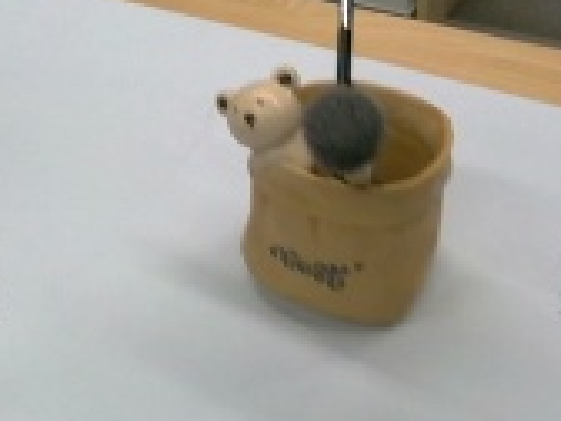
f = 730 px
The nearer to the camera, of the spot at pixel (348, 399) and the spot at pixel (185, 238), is the spot at pixel (348, 399).
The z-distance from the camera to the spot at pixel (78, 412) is 28.3 centimetres.
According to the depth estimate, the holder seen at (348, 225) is 26.9 centimetres from the camera.
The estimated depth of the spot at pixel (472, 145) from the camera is 39.6 centimetres.
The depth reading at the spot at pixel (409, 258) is 28.6 centimetres.
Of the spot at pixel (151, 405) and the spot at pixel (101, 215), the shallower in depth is the spot at pixel (151, 405).
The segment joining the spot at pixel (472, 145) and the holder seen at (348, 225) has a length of 15.3 centimetres.
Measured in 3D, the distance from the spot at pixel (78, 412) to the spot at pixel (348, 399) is 10.4 centimetres.
